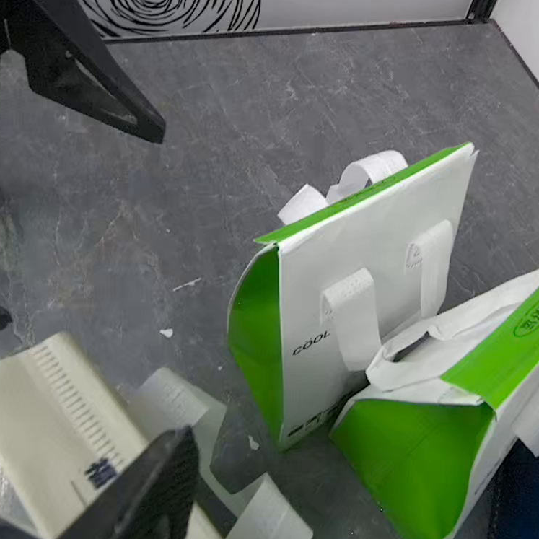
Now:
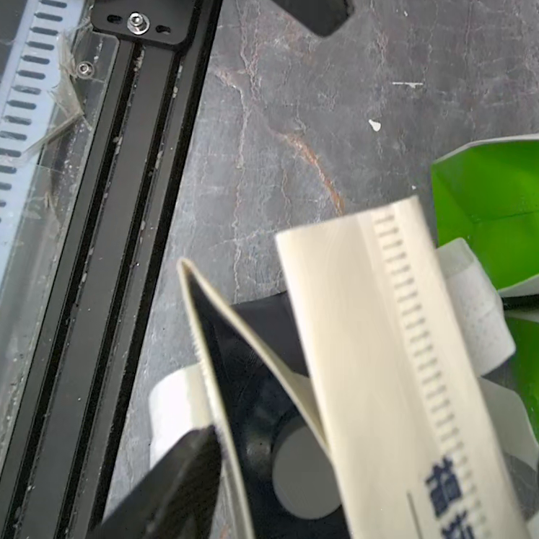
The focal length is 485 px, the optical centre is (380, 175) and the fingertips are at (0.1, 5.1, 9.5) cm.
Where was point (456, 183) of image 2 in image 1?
[247, 346]
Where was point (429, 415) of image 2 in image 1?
[87, 440]
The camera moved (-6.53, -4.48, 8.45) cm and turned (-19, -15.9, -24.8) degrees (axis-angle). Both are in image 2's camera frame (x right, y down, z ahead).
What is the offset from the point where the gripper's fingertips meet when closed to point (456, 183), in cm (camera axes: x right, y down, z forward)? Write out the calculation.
Same point in image 1: (247, 346)
Lens distortion: small
Corrected for the turn = (247, 346) rotated by (19, 15.9, 24.8) degrees = (364, 142)
Shift in x = 364 − 456 = -92 px
Pixels from centre = 364 − 380 = -16 px
Depth = (focal length × move right − pixels from centre × move ahead) ÷ shift = (485 × (-6.53) − (-16) × 8.45) ÷ (-92) = (-3167.05 − (-135.2)) ÷ (-92) = -3031.85 ÷ (-92) = 33.0 cm
Right of the camera = (x − centre x) × depth ÷ focal length = (456 − 380) × 33.0 ÷ 485 = 5.2 cm
Down from the camera = (y − centre y) × depth ÷ focal length = (183 − 175) × 33.0 ÷ 485 = 0.5 cm
Offset = (right, down, depth) − fingertips = (5.2, 0.5, 33.0) − (0.1, 5.1, 9.5) = (5.1, -4.6, 23.5) cm
Between the fingers? no
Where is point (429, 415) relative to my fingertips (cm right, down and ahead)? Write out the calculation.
Same point in image 1: (87, 440)
Lens distortion: small
Corrected for the turn = (87, 440) rotated by (19, 15.9, 24.8) degrees = (224, 152)
Shift in y = 152 − 415 = -263 px
Pixels from centre = 152 − 175 = -23 px
Depth = (focal length × move down − pixels from centre × move ahead) ÷ shift = (485 × (-4.48) − (-23) × 8.45) ÷ (-263) = (-2172.8 − (-194.35)) ÷ (-263) = -1978.45 ÷ (-263) = 7.5 cm
Right of the camera ≈ 0.8 cm
Down from the camera ≈ 3.5 cm
Offset = (right, down, depth) − fingertips = (0.8, 3.5, 7.5) − (0.1, 5.1, 9.5) = (0.7, -1.6, -2.0) cm
Between the fingers? no
